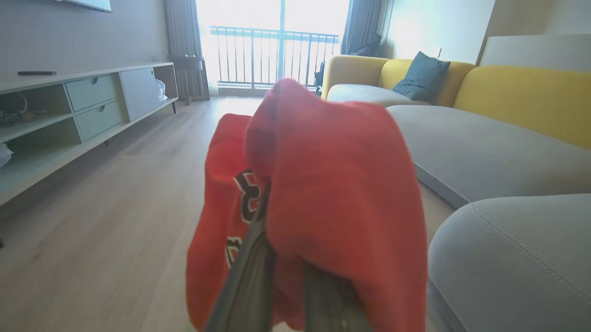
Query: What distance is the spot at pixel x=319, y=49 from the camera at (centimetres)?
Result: Approximately 338.5 cm.
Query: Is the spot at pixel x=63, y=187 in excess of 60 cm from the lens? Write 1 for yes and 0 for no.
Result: 1
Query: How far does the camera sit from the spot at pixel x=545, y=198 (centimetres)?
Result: I'd estimate 49.6 cm.
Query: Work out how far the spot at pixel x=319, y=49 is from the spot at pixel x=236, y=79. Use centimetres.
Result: ~132.4 cm
